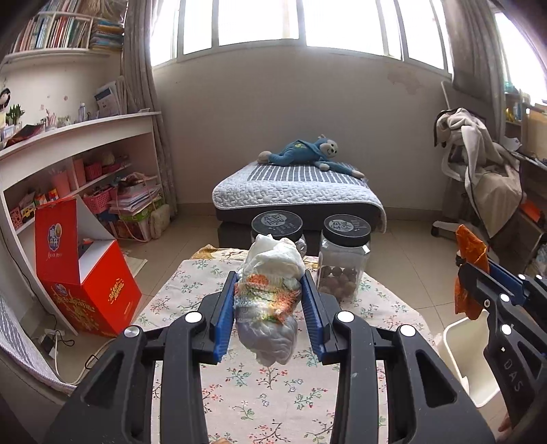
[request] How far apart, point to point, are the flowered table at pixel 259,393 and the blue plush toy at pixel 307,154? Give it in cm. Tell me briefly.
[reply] Estimated: 87.6 cm.
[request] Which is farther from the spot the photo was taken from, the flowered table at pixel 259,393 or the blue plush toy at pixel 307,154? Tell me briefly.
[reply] I think the blue plush toy.
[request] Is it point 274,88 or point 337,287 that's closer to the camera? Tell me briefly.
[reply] Closer: point 337,287
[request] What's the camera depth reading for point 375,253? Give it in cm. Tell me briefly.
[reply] 95.1 cm, roughly.
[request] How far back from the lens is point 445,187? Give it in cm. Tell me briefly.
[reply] I'd estimate 110.8 cm.
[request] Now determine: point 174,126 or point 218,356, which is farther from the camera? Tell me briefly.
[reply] point 174,126
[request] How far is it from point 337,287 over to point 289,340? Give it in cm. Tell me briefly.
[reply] Approximately 33.8 cm.
